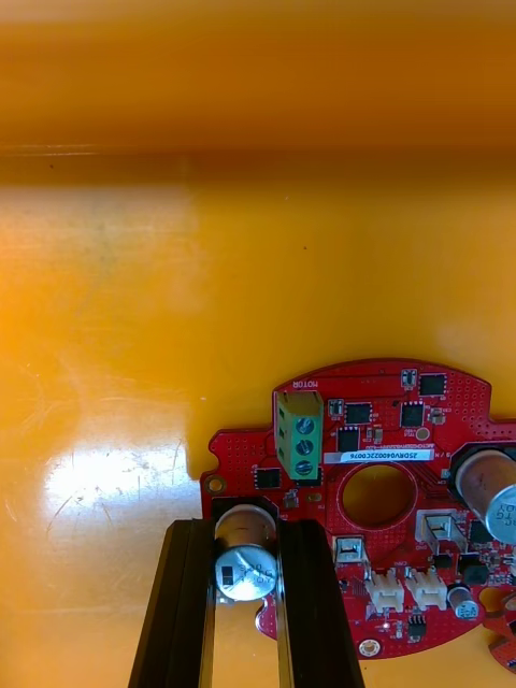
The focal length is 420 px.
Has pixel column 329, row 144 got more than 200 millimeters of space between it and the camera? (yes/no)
No.
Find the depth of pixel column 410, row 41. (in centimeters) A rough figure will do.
Around 8 centimeters.
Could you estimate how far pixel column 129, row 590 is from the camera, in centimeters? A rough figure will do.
Around 13 centimeters.
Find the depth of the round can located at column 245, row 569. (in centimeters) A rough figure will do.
Around 10 centimeters.
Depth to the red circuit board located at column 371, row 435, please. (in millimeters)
Around 108 millimeters.
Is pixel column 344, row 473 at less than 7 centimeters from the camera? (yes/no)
No.
